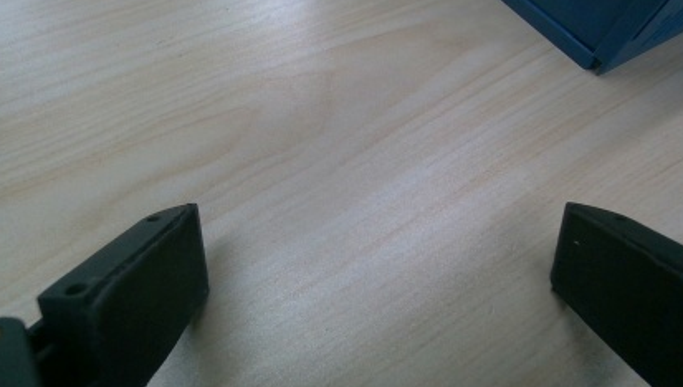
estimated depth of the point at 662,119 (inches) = 4.7
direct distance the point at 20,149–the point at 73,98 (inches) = 0.9
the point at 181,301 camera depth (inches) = 2.9
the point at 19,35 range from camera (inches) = 5.5
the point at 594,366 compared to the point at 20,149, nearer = point at 594,366
